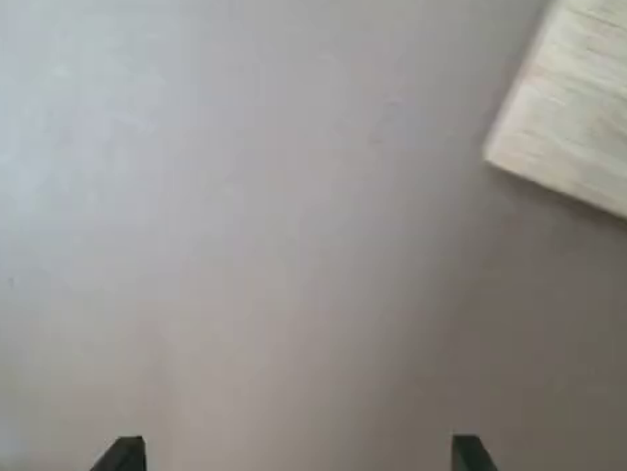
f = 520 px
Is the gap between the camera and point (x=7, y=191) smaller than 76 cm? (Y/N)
Y
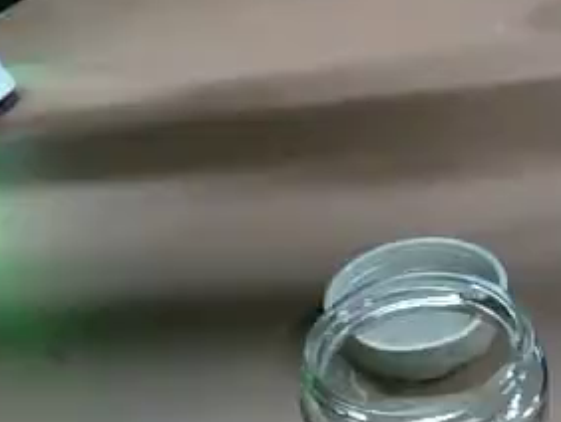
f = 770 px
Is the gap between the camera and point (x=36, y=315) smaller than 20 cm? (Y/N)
N
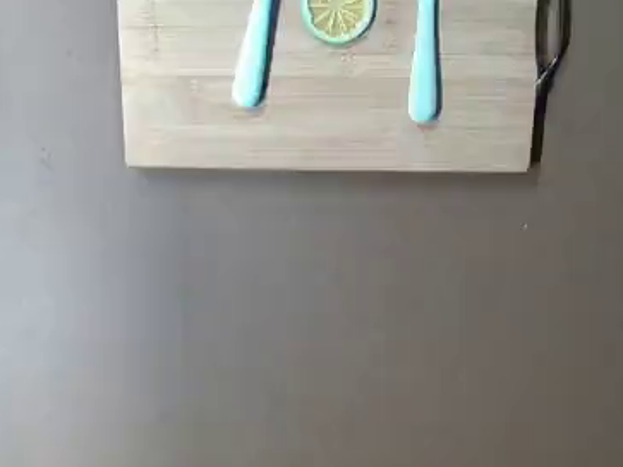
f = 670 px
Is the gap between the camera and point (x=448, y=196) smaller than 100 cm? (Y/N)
Y
